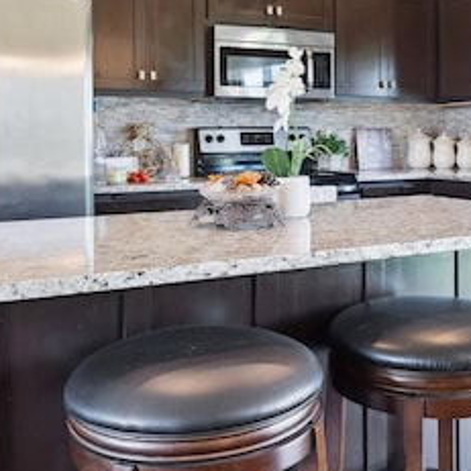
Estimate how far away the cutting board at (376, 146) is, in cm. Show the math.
Opposite edges: (374, 127), (374, 171)
Real size ≈ 31.1 cm
Size in the image = 171 − 127 = 44 px
Focal length ≈ 710 px
Distance from the camera = focal length × real size ÷ size in the image = 710 × 31.1 ÷ 44 = 501.8 cm
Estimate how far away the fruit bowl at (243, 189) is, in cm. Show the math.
Opposite edges: (200, 189), (277, 189)
Real size ≈ 19.7 cm
Size in the image = 277 − 200 = 77 px
Distance from the camera = focal length × real size ÷ size in the image = 710 × 19.7 ÷ 77 = 181.6 cm
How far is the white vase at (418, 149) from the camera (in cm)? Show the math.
Opposite edges: (419, 128), (417, 169)
Real size ≈ 28.7 cm
Size in the image = √((419 − 417)² + (169 − 128)²) = 41 px
Distance from the camera = focal length × real size ÷ size in the image = 710 × 28.7 ÷ 41 = 497.0 cm
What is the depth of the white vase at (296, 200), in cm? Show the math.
Opposite edges: (294, 176), (294, 219)
Real size ≈ 12.4 cm
Size in the image = 219 − 176 = 43 px
Distance from the camera = focal length × real size ÷ size in the image = 710 × 12.4 ÷ 43 = 204.7 cm
